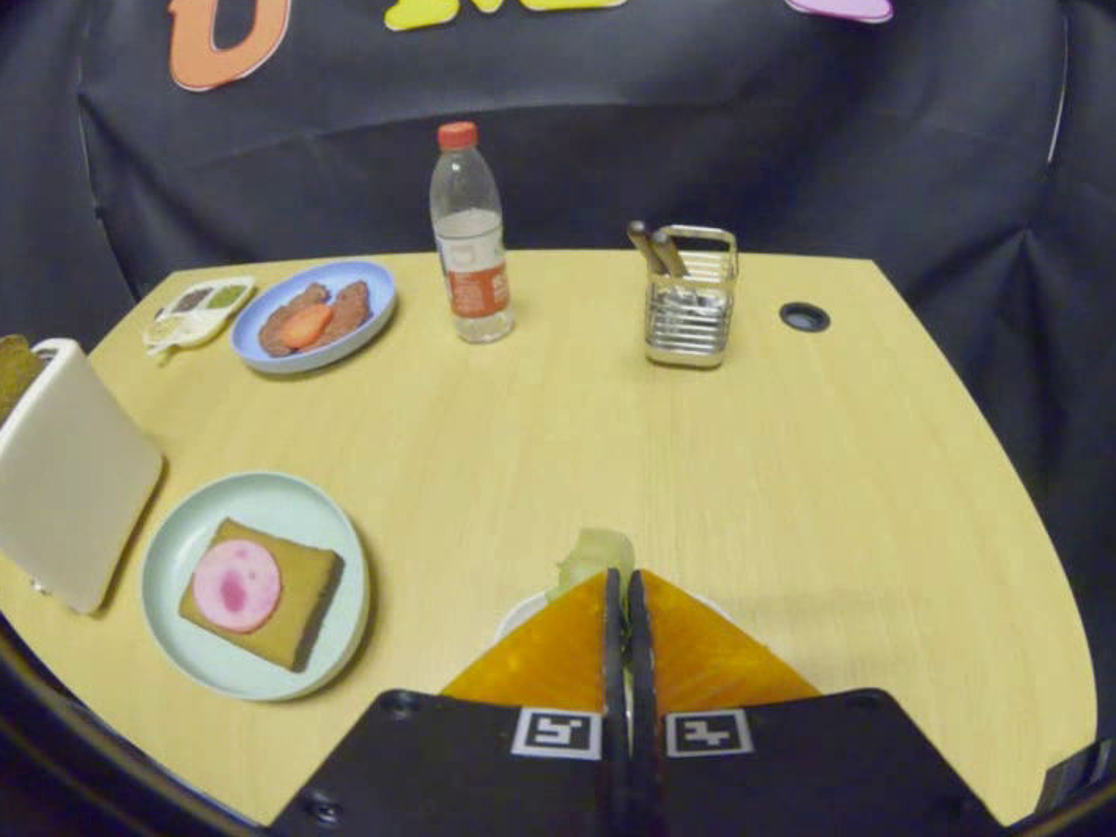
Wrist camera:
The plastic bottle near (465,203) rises 23 centimeters from the table.
